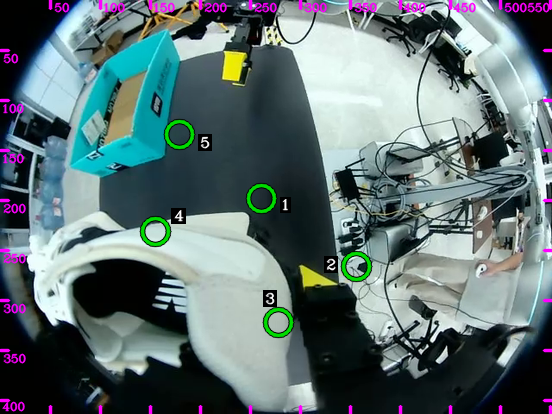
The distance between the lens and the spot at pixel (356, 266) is 121 cm.
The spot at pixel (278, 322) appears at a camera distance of 6 cm.
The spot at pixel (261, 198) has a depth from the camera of 42 cm.
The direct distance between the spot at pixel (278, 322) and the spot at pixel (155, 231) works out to 7 cm.
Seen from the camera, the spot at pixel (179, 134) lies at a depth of 41 cm.
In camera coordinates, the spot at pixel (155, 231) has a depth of 7 cm.
